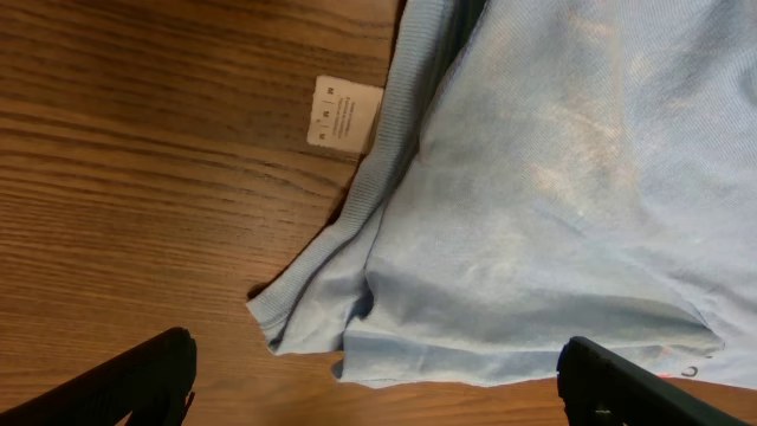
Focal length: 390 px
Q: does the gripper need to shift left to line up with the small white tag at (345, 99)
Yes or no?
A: Yes.
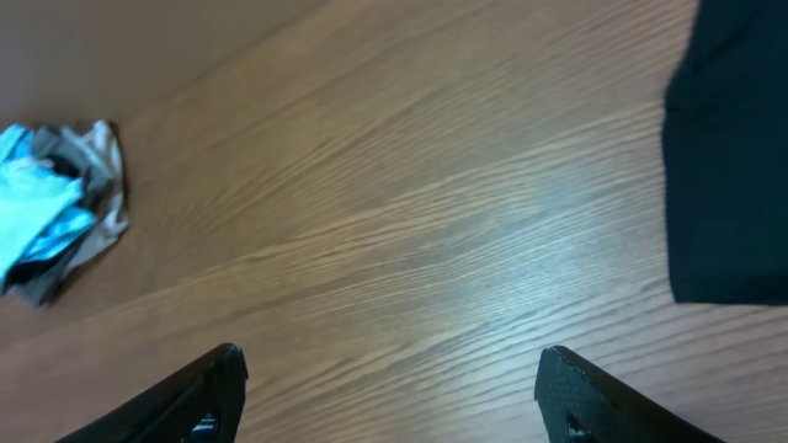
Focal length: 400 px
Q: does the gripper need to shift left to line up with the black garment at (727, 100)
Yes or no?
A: No.
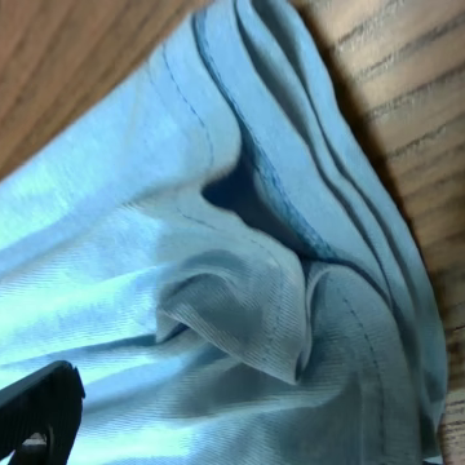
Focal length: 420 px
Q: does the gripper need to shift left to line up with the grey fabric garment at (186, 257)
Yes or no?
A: Yes.
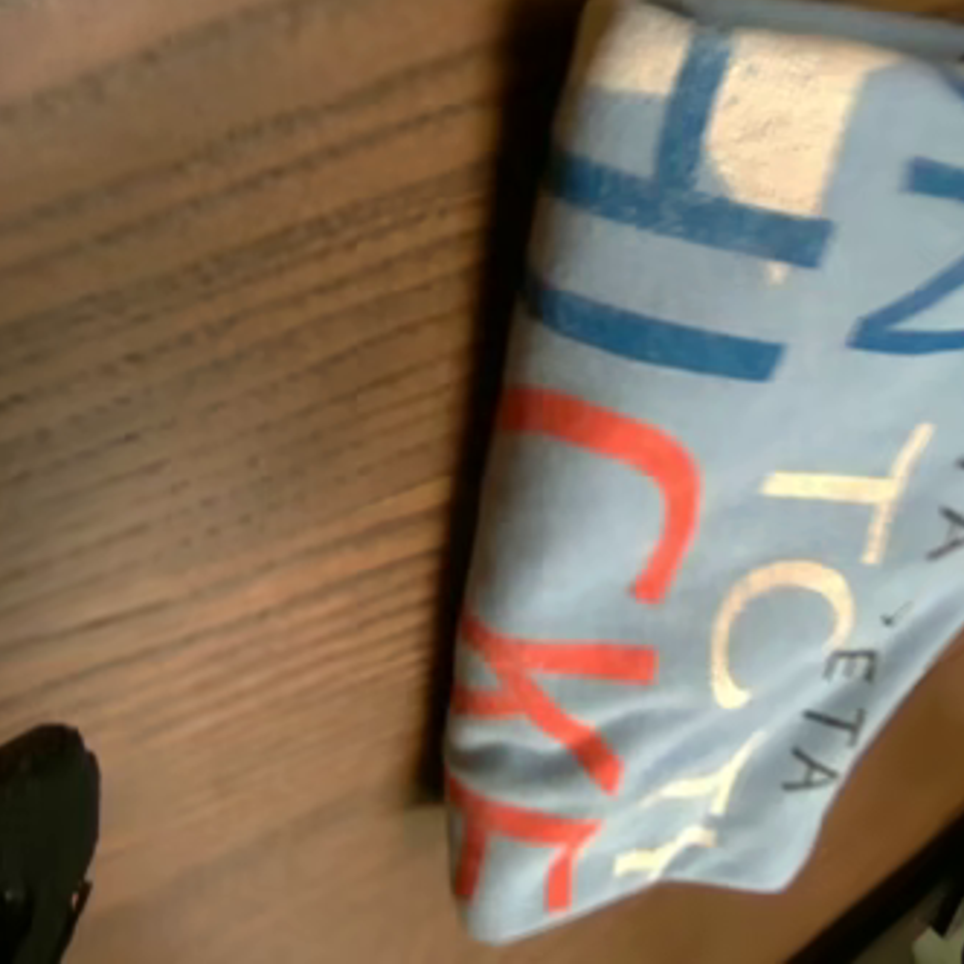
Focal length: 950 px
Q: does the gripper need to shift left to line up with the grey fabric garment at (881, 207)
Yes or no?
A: No.
